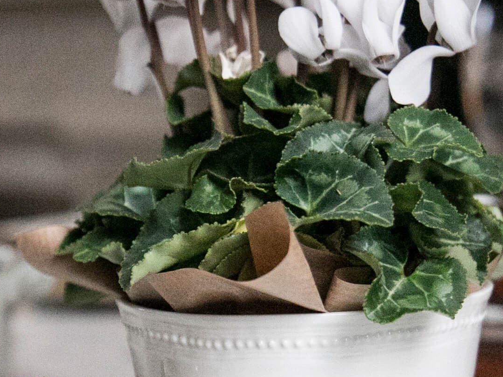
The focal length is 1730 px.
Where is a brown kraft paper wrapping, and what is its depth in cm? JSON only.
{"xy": [211, 291], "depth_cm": 56.1}
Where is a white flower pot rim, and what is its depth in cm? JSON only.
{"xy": [287, 325], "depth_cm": 55.6}
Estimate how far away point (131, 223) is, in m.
0.604
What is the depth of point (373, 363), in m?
0.564
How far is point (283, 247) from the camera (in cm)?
55.0
